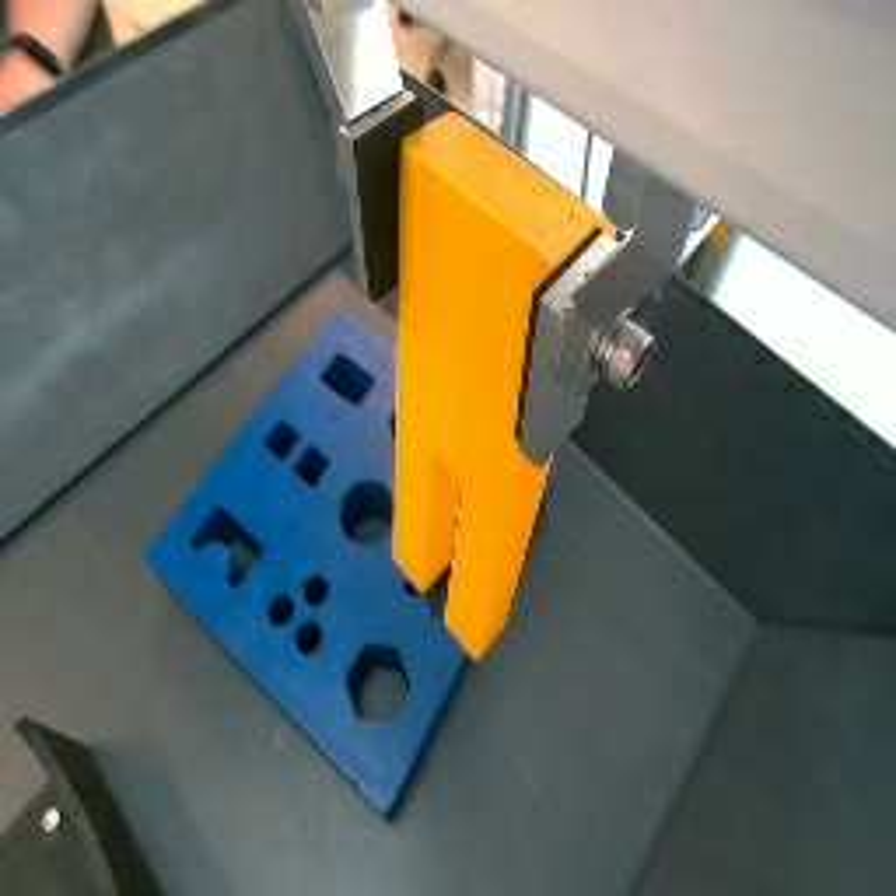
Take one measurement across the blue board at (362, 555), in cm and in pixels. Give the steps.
Real size ~ 22.7 cm
Edges: (243, 430), (464, 663)
Apparent size = sqrt((464 - 243)**2 + (663 - 430)**2) = 321 px
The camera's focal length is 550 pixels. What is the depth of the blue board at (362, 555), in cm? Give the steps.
Depth = focal length * real size / apparent size = 550 * 22.7 / 321 = 38.9 cm
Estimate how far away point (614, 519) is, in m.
0.477
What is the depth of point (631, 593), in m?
0.450
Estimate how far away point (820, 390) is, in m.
0.350
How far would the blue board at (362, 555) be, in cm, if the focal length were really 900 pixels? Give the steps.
Depth = focal length * real size / apparent size = 900 * 22.7 / 321 = 63.6 cm
